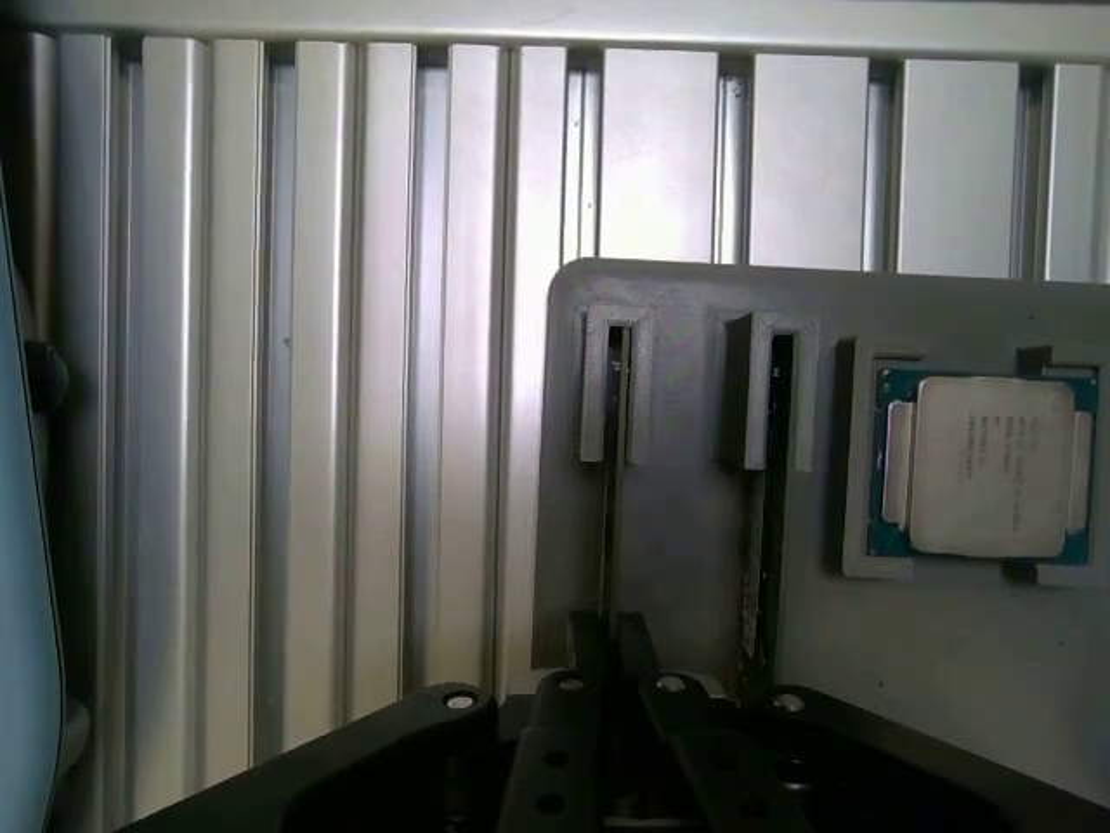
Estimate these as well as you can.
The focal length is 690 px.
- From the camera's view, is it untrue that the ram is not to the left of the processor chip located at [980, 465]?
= yes
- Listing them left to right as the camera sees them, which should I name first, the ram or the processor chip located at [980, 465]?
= the ram
